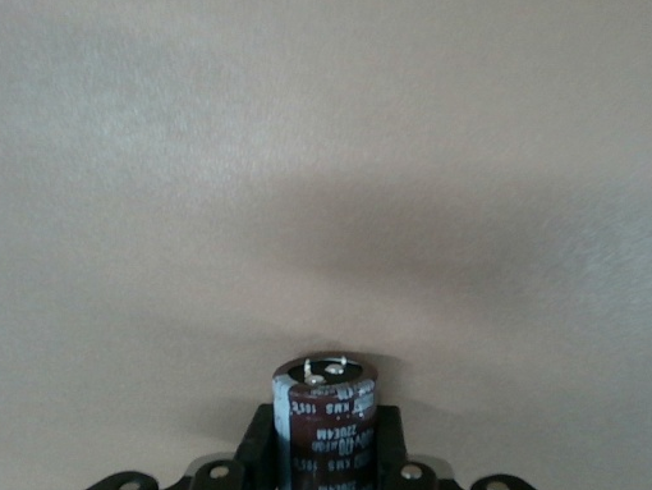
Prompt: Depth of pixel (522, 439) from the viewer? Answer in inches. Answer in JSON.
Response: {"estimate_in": 6.3}

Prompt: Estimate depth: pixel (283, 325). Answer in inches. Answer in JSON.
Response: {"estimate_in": 6.3}

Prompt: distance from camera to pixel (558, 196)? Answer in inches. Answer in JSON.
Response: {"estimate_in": 5.9}

